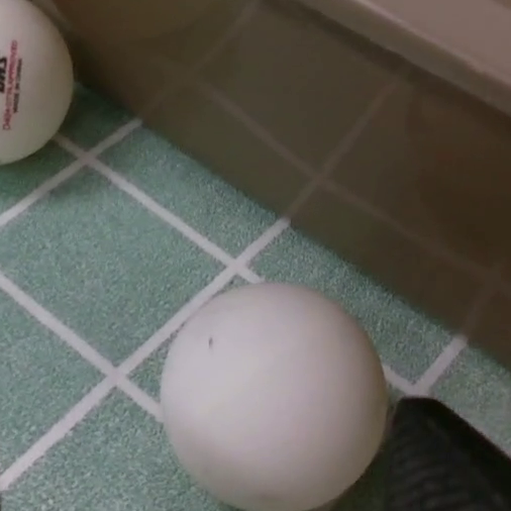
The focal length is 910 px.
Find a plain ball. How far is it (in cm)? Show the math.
Position in the image: (273, 389)
Opposite edges: (163, 417), (385, 380)
Size in pixels = sqrt((385 - 163)**2 + (417 - 380)**2) = 225 px
True size ~ 3.9 cm
Depth = focal length * true size / size in pixels = 910 * 3.9 / 225 = 15.8 cm
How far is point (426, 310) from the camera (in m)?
0.196
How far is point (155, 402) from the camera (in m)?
0.185
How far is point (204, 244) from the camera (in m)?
0.212
